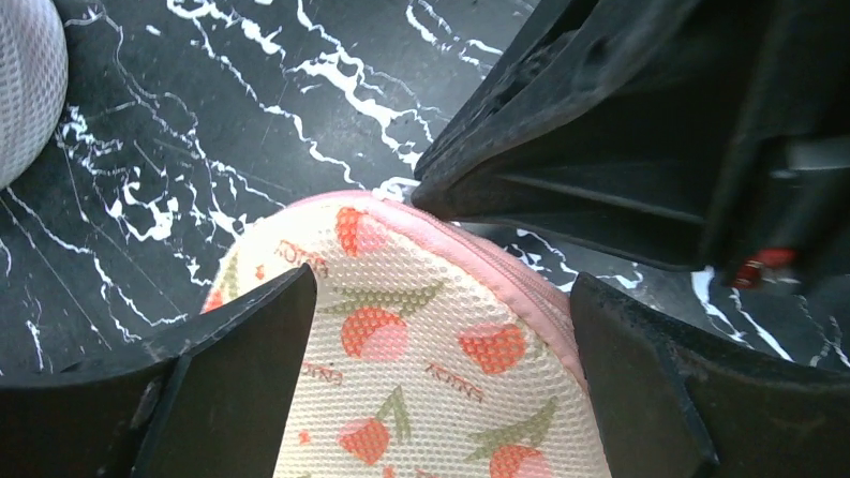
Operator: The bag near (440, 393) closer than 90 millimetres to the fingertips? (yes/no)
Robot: yes
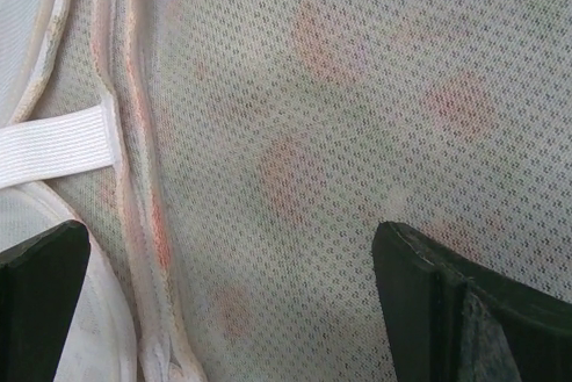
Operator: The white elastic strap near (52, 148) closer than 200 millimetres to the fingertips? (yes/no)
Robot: yes
